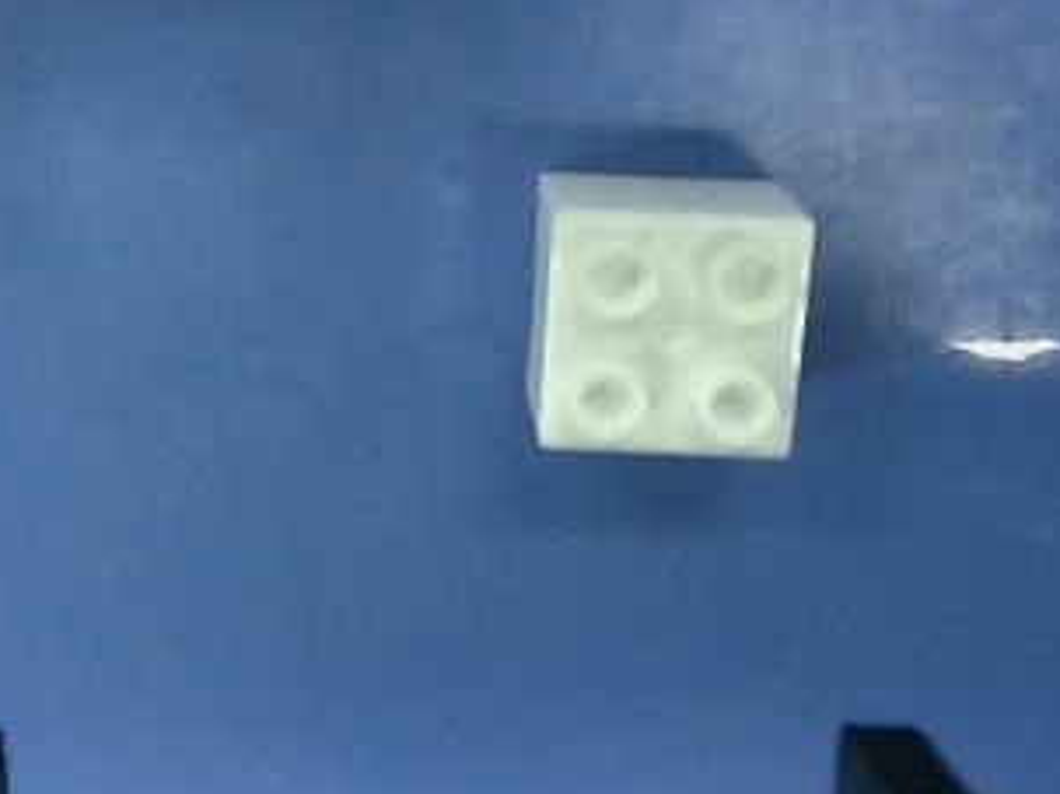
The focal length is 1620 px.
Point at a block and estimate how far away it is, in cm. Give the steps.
Location: (673, 281)
Opposite edges: (665, 454), (676, 181)
Apparent size = sqrt((676 - 665)**2 + (454 - 181)**2) = 273 px
Real size ~ 3.6 cm
Distance = focal length * real size / apparent size = 1620 * 3.6 / 273 = 21.4 cm
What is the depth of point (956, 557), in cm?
23.8
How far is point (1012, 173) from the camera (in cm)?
22.2
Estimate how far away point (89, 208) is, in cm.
22.9
